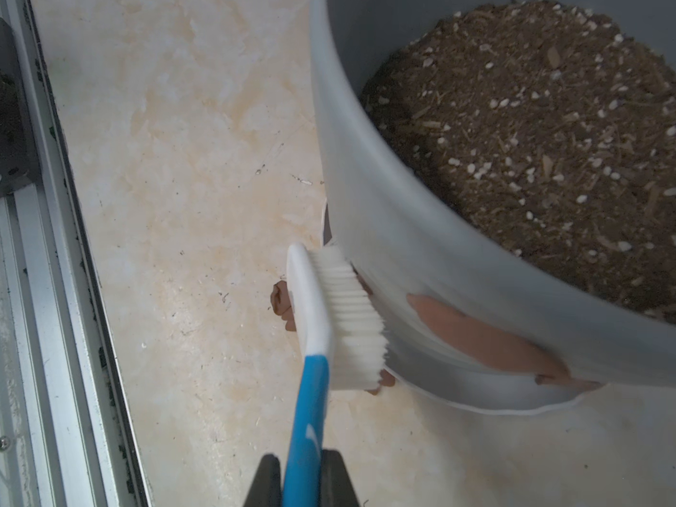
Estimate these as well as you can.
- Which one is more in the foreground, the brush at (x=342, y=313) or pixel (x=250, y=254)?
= brush at (x=342, y=313)
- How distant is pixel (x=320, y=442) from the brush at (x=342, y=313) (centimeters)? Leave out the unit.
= 4.5
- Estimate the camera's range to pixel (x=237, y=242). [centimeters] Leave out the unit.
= 25.2
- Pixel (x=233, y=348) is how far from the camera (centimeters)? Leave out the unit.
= 22.8
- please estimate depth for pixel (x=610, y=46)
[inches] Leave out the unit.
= 7.0
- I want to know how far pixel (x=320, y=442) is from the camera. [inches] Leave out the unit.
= 3.1
